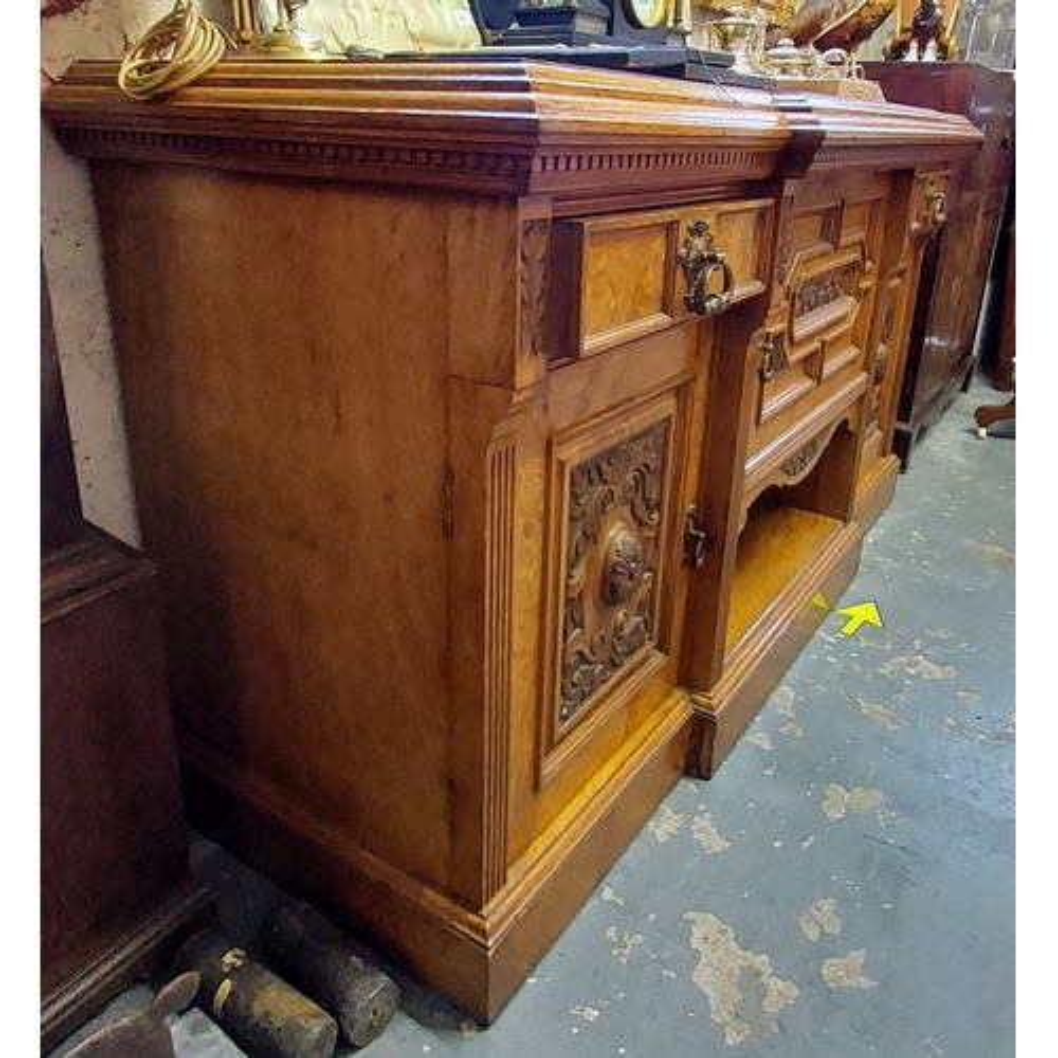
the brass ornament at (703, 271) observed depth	178 cm
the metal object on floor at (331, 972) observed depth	187 cm
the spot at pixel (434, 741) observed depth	181 cm
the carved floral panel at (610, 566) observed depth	193 cm
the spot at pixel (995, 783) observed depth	237 cm
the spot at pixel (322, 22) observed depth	197 cm
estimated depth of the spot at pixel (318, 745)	195 cm
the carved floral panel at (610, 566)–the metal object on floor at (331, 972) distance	64 cm
